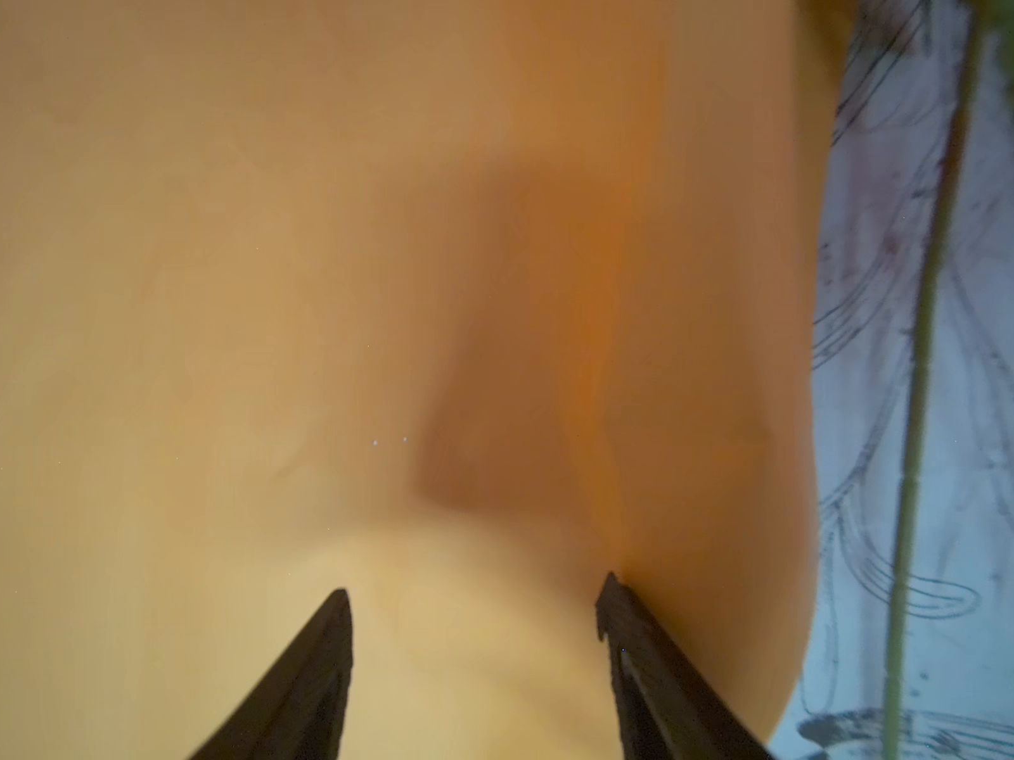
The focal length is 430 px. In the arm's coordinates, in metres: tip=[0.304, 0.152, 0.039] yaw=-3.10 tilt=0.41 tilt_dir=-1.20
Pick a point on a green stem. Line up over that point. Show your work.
Green stem: pixel (968, 77)
Going straight down, the gripper lands at: (487, 550)
Gap right in the picture ≈ 0.115 m
Gap up in the picture ≈ 0.114 m
Picture right, in the arm's axes = (cos(yaw), sin(yaw)) = (cos(-3.10), sin(-3.10)) = (-0.999, -0.042)
Picture up, in the arm's axes = (-sin(yaw), cos(yaw)) = (0.042, -0.999)
Move = gap right · picture right + gap up · picture up = 0.115 · (-0.999, -0.042) + 0.114 · (0.042, -0.999) = (-0.110, -0.119) m
Goal = tip + move = (0.304, 0.152) + (-0.110, -0.119) = (0.194, 0.033) m
Length of the move = √((-0.110)² + (-0.119)²) = 0.162 m
Lined up already (within 0.02 m)? 0.162 ≥ 0.02, so no
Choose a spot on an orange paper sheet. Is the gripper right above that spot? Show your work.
Orange paper sheet: pixel (347, 291)
Going straight down, the gripper lands at: (487, 550)
Gap right in the picture ≈ -0.038 m
Gap up in the picture ≈ 0.069 m
Picture right, in the arm's axes = (cos(yaw), sin(yaw)) = (cos(-3.10), sin(-3.10)) = (-0.999, -0.042)
Picture up, in the arm's axes = (-sin(yaw), cos(yaw)) = (0.042, -0.999)
Move = gap right · picture right + gap up · picture up = -0.038 · (-0.999, -0.042) + 0.069 · (0.042, -0.999) = (0.041, -0.067) m
Goal = tip + move = (0.304, 0.152) + (0.041, -0.067) = (0.345, 0.085) m
Length of the move = √(0.041² + (-0.067)²) = 0.079 m
Lined up (within 0.02 m)? 0.079 ≥ 0.02, so no
